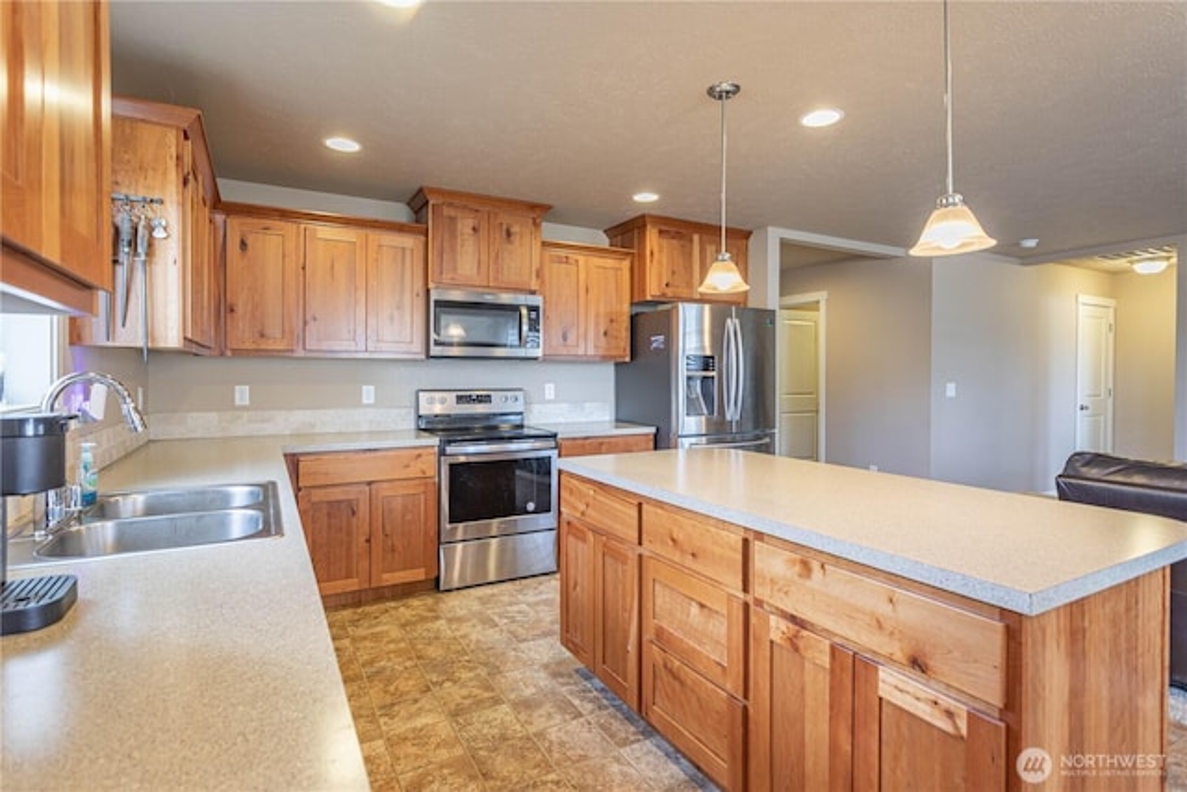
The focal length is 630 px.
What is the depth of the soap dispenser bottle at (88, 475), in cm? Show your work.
Opposite edges: (88, 441), (88, 507)
True span ≈ 18.0 cm
Span in pixels = 507 - 441 = 66 px
Depth = focal length × true span / span in pixels = 630 × 18.0 / 66 = 171.8 cm
